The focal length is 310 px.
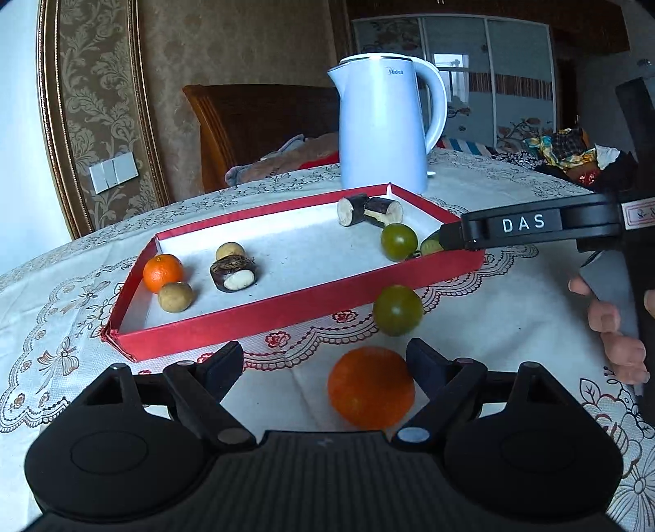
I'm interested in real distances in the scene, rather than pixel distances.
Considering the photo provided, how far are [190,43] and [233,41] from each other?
0.325 metres

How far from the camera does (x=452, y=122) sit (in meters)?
3.060

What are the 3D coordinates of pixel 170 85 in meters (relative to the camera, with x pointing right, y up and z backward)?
(-0.615, 0.748, -0.950)

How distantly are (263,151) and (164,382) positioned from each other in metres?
1.450

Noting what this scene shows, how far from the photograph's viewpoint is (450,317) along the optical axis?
0.211 metres

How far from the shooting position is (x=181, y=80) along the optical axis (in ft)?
3.247

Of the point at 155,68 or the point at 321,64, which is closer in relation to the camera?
the point at 155,68

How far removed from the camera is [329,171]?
2.115 ft

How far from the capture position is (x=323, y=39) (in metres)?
2.130

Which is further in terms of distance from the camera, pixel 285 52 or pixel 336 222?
pixel 285 52

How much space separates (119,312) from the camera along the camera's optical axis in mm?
208

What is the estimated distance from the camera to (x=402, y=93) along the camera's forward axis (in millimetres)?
398

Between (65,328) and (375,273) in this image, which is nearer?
(375,273)

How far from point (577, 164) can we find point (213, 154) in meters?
1.548

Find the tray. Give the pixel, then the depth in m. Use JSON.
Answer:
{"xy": [287, 311], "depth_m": 0.213}

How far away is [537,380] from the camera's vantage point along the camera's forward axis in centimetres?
7.7

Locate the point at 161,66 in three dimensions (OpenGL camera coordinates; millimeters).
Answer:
(-640, 807, -875)

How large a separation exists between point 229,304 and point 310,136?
1827mm
